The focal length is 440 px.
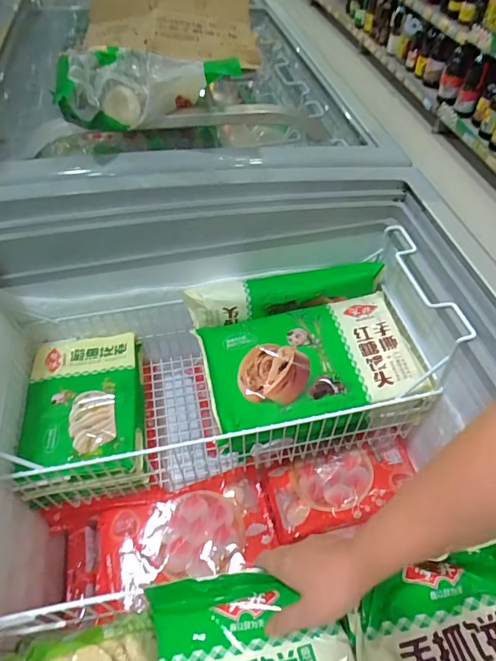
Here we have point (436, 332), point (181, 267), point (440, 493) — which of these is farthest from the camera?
point (181, 267)

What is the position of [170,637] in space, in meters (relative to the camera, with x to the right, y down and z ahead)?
(-0.085, 0.340, 0.486)

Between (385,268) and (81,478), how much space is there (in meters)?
0.59

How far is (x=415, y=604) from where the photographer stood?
46.8cm

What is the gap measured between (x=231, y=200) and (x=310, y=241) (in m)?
0.15

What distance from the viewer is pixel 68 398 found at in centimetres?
70.5

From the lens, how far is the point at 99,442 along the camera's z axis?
656 millimetres

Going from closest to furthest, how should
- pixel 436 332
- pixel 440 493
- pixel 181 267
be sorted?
pixel 440 493, pixel 436 332, pixel 181 267

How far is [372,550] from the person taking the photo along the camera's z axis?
0.40 metres

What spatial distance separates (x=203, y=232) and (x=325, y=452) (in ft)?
1.39

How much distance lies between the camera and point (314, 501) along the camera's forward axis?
74.0 cm

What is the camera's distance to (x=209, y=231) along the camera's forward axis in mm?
689

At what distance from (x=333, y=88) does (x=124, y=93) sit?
0.51m

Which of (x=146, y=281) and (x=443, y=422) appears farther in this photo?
(x=146, y=281)

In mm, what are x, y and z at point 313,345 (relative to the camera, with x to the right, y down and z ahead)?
(104, 23, 701)

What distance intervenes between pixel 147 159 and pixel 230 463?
0.52 metres

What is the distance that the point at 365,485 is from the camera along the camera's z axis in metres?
0.73

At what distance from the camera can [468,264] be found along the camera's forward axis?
62.5 cm

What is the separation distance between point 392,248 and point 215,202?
0.984ft

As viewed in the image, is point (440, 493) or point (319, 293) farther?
point (319, 293)

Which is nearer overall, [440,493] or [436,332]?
[440,493]

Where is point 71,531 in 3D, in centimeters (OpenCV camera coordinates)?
(-29.9, 34.2, 74.6)

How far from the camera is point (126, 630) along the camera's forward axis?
1.674ft
